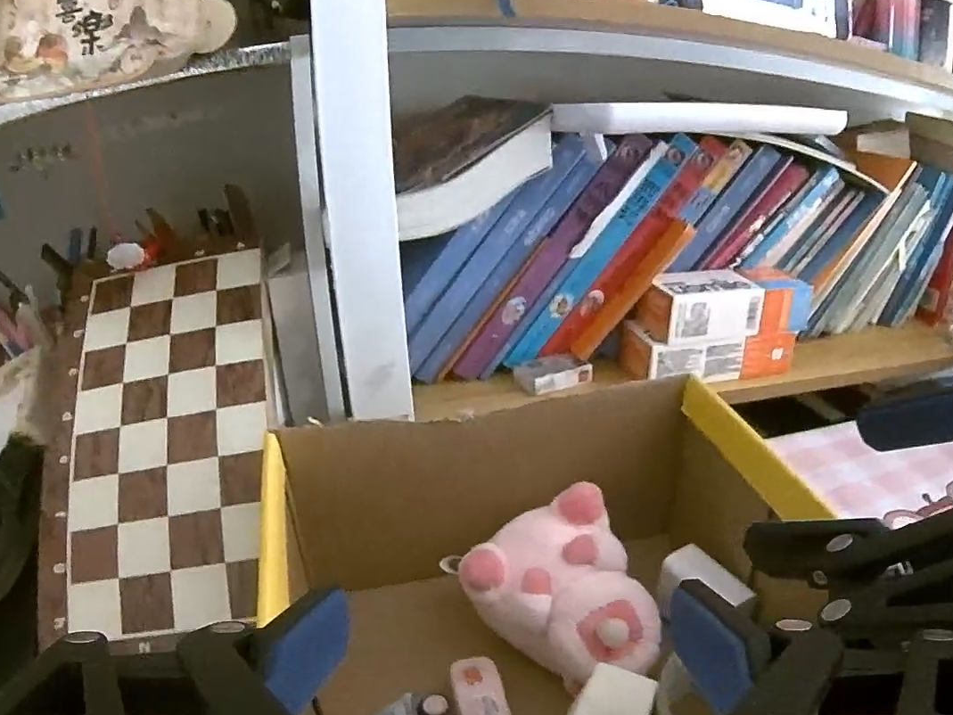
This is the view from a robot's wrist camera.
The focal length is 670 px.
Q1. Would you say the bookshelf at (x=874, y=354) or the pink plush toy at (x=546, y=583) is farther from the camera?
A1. Of the bookshelf at (x=874, y=354) and the pink plush toy at (x=546, y=583), the camera is farther from the bookshelf.

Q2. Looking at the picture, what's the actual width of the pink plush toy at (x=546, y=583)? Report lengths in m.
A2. A gripper closing on the pink plush toy at (x=546, y=583) needs an opening of about 0.071 m.

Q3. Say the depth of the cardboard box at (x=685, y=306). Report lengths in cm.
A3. The range from the camera to the cardboard box at (x=685, y=306) is 48.4 cm.

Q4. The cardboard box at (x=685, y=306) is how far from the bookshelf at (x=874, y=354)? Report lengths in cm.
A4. A straight line from the bookshelf at (x=874, y=354) to the cardboard box at (x=685, y=306) would be 26.0 cm long.

